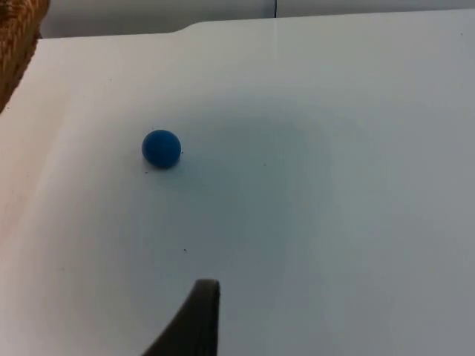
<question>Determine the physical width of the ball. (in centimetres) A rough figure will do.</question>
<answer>4 cm</answer>
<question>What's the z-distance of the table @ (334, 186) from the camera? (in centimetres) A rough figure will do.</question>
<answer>49 cm</answer>
